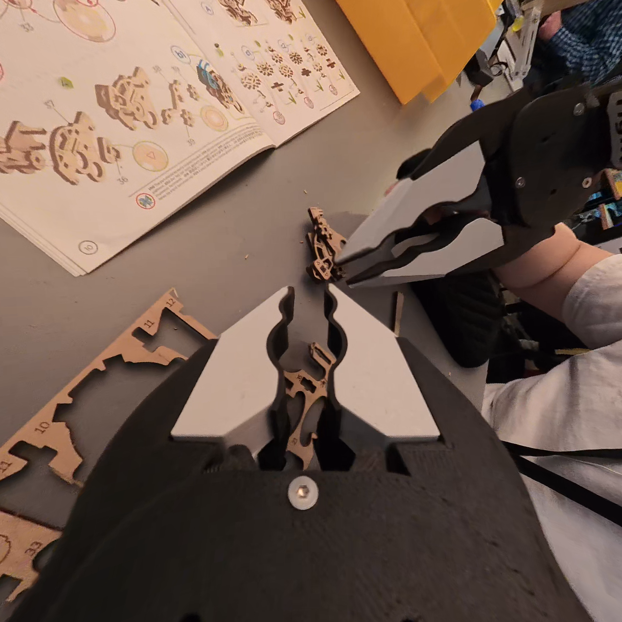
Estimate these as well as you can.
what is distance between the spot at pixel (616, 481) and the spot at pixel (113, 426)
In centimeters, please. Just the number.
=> 38.4
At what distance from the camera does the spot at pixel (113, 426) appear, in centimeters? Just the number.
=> 10.9
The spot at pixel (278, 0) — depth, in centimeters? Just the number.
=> 22.6
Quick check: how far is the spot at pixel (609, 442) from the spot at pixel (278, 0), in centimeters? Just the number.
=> 50.0
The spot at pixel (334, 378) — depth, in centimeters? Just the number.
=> 7.9
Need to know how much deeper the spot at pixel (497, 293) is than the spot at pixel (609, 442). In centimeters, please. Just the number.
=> 13.2
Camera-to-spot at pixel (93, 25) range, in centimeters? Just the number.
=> 12.3
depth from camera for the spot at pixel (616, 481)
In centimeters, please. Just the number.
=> 22.8
